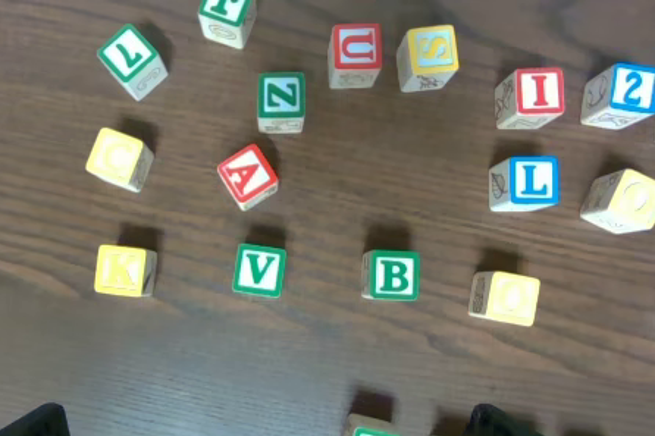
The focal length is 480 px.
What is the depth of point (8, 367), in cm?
32.7
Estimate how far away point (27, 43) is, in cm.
33.7
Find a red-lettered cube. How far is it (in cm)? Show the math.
Pixel: (247, 173)
Edge pixels: (235, 156), (263, 200)
Size in the image = √((263 - 235)² + (200 - 156)²) = 52 px
Actual size ≈ 3.3 cm
Distance = focal length × actual size / size in the image = 480 × 3.3 / 52 = 30.5 cm
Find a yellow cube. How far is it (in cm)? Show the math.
Pixel: (504, 292)
Edge pixels: (500, 320), (508, 274)
Size in the image = √((508 - 500)² + (320 - 274)²) = 47 px
Actual size ≈ 2.9 cm
Distance = focal length × actual size / size in the image = 480 × 2.9 / 47 = 29.6 cm
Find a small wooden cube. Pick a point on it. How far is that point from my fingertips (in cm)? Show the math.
Where the fingertips would meet: pixel (257, 433), depth ≈ 9.5 cm
Small wooden cube: pixel (626, 200), depth ≈ 29.3 cm
Ahead = object depth - fingertip depth = 29.3 - 9.5 = 19.8 cm
Right of the fingertips ≈ 22.7 cm
Down from the fingertips ≈ -7.4 cm
Total distance = √(ahead² + right² + down²) = √(19.8² + 22.7² + (-7.4)²) = 31.0 cm
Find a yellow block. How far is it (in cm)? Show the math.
Pixel: (432, 43)
Edge pixels: (408, 53), (455, 47)
Size in the image = √((455 - 408)² + (53 - 47)²) = 47 px
Actual size ≈ 3.0 cm
Distance = focal length × actual size / size in the image = 480 × 3.0 / 47 = 30.6 cm
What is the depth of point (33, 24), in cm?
33.8
